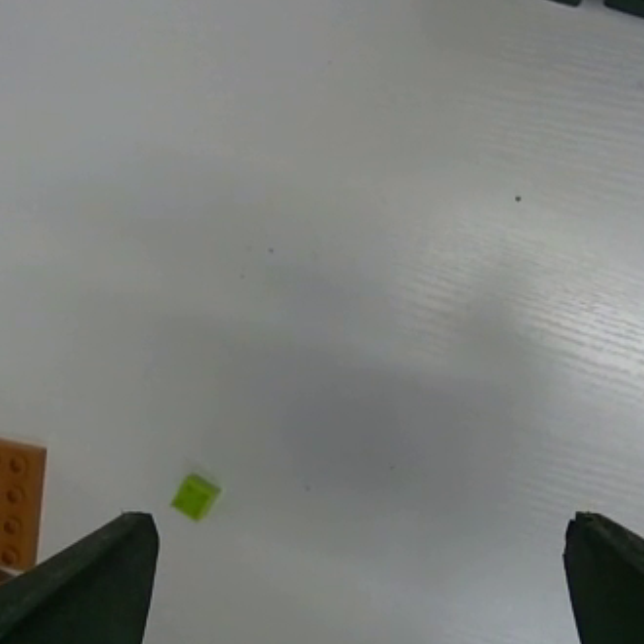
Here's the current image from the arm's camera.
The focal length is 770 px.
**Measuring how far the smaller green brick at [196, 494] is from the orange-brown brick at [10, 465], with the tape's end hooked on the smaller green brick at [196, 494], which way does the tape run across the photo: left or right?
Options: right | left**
left

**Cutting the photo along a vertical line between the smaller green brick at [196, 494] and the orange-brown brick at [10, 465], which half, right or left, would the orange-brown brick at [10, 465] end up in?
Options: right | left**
left

